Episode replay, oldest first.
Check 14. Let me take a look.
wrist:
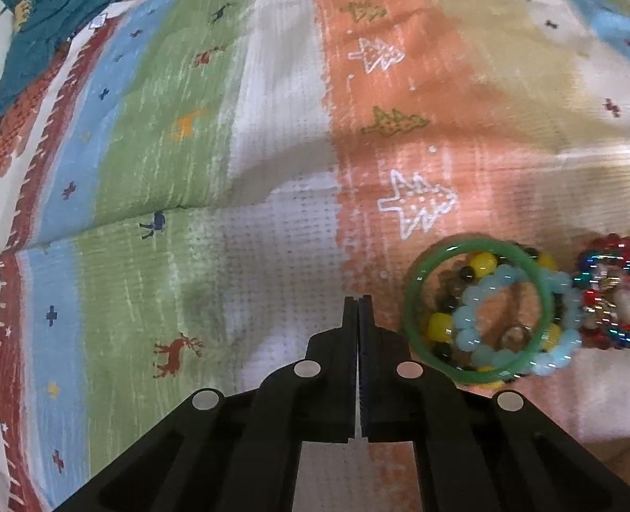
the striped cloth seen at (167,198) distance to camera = 7.4 inches
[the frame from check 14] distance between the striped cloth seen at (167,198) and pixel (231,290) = 3.1 inches
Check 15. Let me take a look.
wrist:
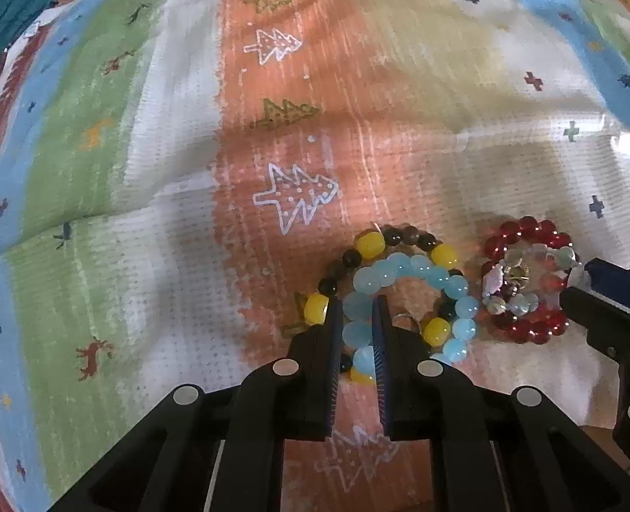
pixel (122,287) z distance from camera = 6.0 inches
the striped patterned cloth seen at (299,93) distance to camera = 7.3 inches
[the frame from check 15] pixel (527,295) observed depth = 5.7 inches
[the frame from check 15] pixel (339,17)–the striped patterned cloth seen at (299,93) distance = 3.5 inches
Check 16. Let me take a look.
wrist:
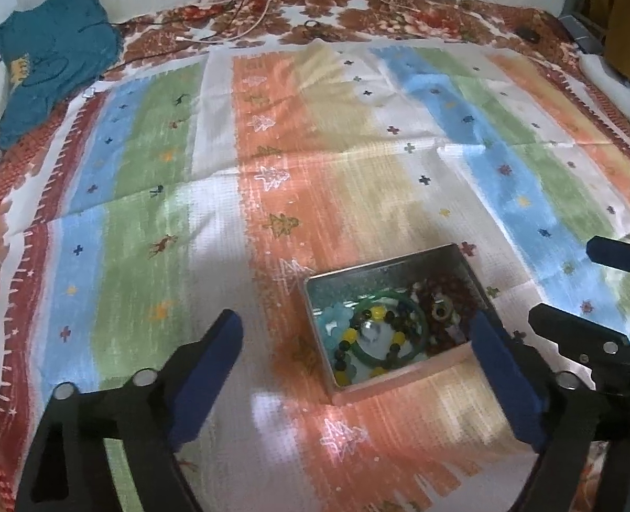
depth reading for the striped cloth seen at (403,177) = 15.3 inches
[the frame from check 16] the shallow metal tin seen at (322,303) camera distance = 11.0 inches
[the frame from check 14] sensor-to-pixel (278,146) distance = 7.3 inches
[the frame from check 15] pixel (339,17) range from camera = 7.8 inches
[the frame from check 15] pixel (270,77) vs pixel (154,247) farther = pixel (270,77)
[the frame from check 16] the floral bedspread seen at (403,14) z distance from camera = 27.8 inches
